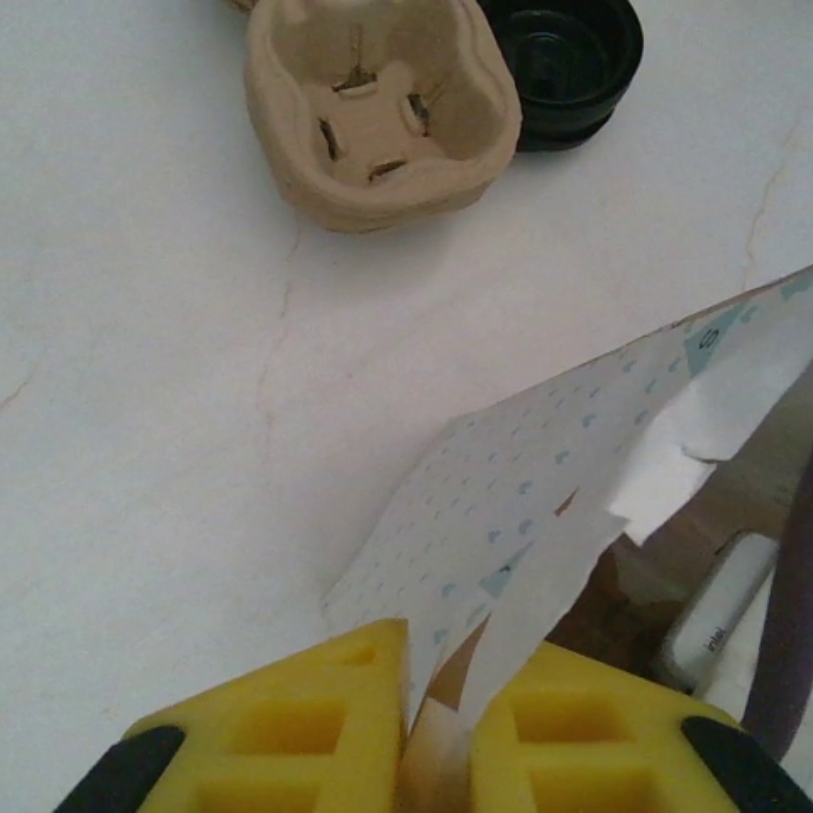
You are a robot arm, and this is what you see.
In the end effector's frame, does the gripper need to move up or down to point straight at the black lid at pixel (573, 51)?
Go up.
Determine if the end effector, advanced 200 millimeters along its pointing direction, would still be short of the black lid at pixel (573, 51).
Yes
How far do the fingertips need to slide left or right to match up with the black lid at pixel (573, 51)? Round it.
Looks like 8 centimeters right.
